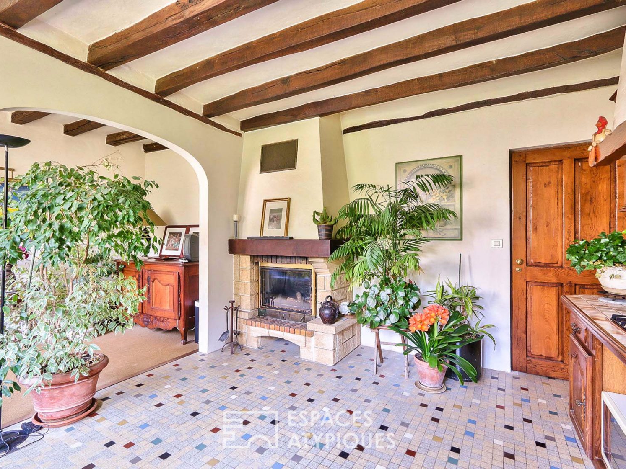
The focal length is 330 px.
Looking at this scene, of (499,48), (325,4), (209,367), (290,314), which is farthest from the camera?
(290,314)

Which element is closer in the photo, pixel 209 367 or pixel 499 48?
pixel 499 48

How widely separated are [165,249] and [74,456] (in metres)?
3.05

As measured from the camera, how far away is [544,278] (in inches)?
117

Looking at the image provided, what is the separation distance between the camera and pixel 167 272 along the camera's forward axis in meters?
3.93

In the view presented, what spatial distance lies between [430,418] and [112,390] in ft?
8.10

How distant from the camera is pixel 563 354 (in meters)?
2.88

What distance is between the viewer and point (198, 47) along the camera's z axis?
2.44m

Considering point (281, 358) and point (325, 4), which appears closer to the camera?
point (325, 4)

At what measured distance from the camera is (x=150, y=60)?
2.60 meters

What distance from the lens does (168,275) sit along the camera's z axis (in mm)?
3921

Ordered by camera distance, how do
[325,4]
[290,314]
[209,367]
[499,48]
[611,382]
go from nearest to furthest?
[611,382] < [325,4] < [499,48] < [209,367] < [290,314]

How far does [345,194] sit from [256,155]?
1149 mm

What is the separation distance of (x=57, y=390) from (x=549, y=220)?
4023 millimetres

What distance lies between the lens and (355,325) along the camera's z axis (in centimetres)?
362

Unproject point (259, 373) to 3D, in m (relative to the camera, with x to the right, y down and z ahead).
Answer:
(-0.49, 1.27, 2.98)

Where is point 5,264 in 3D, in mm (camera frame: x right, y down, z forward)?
(-1783, 174, 1876)

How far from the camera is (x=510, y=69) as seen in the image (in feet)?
8.27

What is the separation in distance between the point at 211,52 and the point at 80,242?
171 centimetres

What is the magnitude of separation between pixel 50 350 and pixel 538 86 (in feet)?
13.8

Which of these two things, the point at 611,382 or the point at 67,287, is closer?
the point at 611,382

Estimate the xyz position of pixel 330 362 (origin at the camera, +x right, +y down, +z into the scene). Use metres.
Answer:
(0.16, 1.24, 3.16)

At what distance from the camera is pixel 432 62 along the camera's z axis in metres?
2.60
